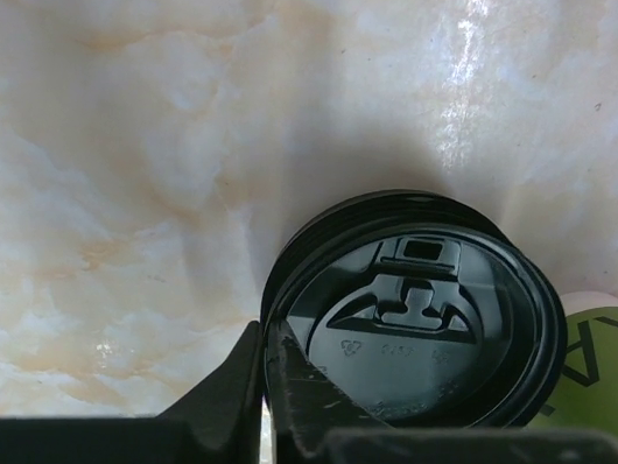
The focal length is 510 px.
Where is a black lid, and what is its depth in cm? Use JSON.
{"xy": [418, 307], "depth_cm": 16.6}
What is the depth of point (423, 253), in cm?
16.0
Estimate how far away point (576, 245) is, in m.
0.194
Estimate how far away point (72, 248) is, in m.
0.179
